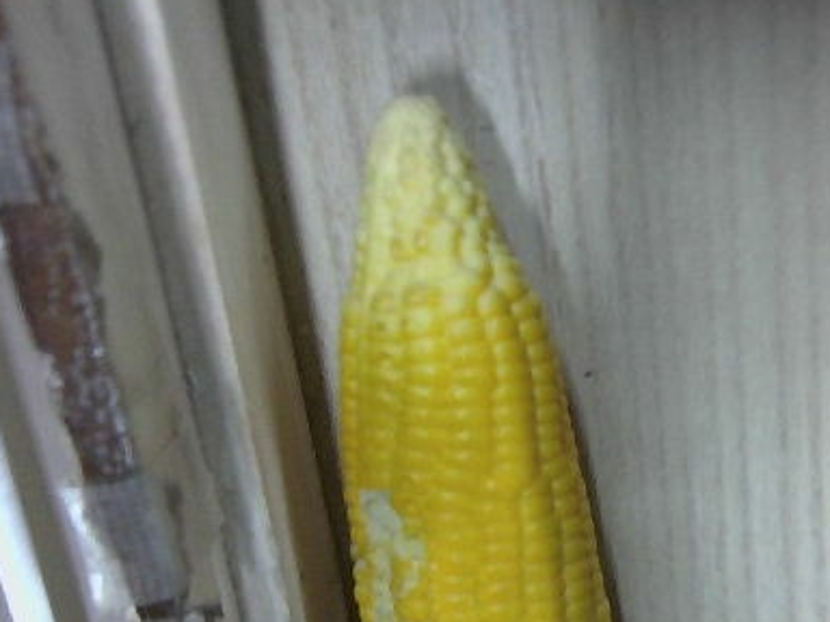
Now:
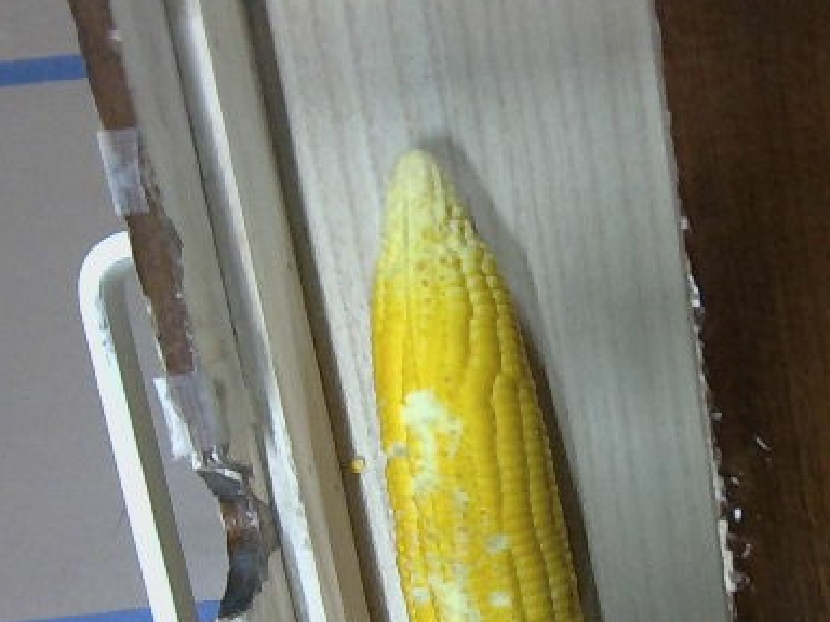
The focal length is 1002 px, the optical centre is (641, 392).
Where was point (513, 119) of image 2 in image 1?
[615, 42]
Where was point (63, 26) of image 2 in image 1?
out of view
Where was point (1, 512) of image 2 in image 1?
out of view
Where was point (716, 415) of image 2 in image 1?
out of view
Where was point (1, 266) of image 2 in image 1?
out of view
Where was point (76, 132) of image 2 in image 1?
out of view
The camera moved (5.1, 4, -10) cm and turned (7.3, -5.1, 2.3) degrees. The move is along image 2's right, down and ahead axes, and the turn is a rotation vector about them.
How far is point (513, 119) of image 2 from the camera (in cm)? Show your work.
Match in image 1: (615, 42)
Lens distortion: small
Corrected for the turn = (615, 42) rotated by (-7.3, 5.1, -2.3) degrees = (693, 179)
Disparity in x = 693 - 513 = 180 px
Pixels from centre = 693 - 641 = 52 px
Depth = (focal length * move right - pixels from centre * move ahead) / disparity = (1002 * 5.1 - 52 * (-10)) / 180 = (5110.2 - (-520)) / 180 = 5630.2 / 180 = 31.3 cm
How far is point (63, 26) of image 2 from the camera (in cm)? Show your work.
Match in image 1: out of view, so can't triangulate
Estimated depth ≈ 41.5 cm
